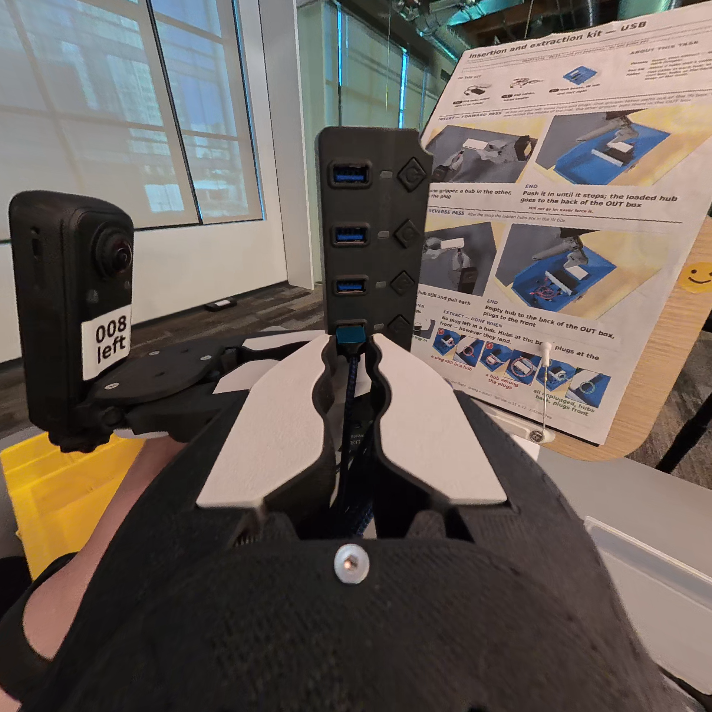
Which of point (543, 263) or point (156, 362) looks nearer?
point (156, 362)

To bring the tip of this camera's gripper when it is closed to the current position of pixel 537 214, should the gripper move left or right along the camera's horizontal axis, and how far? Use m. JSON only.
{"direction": "right", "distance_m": 0.185}

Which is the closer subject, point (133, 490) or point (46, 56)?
point (133, 490)

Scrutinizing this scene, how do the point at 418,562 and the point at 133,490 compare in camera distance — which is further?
the point at 133,490

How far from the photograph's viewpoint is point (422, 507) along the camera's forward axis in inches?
2.59

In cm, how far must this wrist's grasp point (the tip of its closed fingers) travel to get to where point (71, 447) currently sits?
16.0

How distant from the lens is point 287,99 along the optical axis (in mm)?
2753

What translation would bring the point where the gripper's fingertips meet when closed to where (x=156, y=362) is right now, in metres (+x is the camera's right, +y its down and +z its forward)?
(-0.109, 0.010, 0.020)

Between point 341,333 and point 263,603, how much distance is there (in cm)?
11.0

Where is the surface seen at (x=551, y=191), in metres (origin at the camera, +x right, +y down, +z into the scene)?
(0.195, -0.163, 0.297)

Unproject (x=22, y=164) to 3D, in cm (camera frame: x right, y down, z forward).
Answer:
(-206.1, -118.3, 184.6)

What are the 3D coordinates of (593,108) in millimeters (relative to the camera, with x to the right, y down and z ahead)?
(234, -244, 294)

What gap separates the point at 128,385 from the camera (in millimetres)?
141

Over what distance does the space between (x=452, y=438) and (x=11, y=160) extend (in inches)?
117.55

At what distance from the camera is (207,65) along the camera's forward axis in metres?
2.467

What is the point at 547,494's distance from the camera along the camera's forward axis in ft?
0.213

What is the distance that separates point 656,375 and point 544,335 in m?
0.091

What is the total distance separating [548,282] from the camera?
29.9 centimetres

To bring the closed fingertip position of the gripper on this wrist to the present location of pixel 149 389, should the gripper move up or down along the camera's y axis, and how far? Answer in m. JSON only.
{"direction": "down", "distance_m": 0.022}

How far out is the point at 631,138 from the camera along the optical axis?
0.272 metres

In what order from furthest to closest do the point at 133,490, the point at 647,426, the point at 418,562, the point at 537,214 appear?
the point at 537,214
the point at 647,426
the point at 133,490
the point at 418,562

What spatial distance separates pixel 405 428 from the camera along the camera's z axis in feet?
0.267

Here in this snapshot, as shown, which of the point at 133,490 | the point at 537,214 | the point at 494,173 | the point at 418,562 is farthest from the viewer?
the point at 494,173

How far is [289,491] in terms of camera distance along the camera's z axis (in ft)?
0.218

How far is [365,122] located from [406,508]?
5212 mm

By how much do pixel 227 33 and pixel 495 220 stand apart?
3581 mm

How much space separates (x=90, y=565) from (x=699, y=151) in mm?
501
